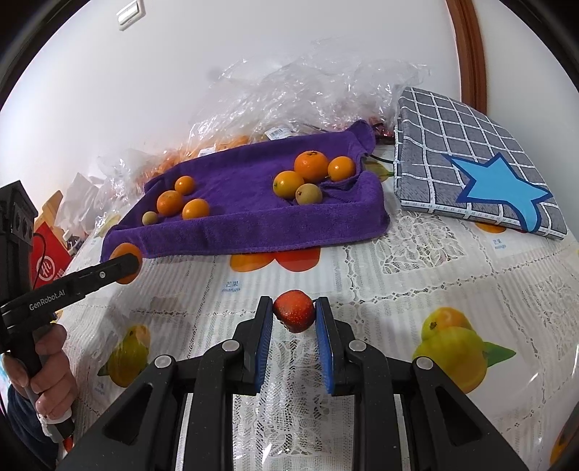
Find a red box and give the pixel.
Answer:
(47, 261)

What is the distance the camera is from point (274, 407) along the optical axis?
10.3cm

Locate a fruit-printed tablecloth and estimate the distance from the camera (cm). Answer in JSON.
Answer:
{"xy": [398, 290], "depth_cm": 14.5}

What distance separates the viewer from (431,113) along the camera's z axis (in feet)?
0.880

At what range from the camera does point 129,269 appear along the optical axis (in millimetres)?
155

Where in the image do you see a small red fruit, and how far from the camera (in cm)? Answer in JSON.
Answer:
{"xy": [294, 310], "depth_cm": 11.0}

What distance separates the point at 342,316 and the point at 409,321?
0.046 m

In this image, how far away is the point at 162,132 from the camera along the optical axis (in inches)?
18.49

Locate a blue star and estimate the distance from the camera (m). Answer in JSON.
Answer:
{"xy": [470, 159], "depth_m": 0.211}

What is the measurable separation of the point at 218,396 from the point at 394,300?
0.417 feet

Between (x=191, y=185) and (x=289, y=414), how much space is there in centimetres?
33.4

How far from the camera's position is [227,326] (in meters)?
0.152

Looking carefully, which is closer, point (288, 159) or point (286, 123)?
point (288, 159)

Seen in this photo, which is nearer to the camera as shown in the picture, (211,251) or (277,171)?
(211,251)

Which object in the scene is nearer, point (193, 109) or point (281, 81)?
point (281, 81)

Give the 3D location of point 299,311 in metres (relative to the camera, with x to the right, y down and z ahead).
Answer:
(0.003, 0.033, 0.110)

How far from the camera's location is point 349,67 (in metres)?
0.256

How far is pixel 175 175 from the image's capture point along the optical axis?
360mm

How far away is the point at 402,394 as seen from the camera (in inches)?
2.44

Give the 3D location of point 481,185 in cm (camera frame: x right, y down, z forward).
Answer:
(20.9, -6.7, 17.6)

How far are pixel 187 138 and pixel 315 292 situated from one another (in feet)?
1.575
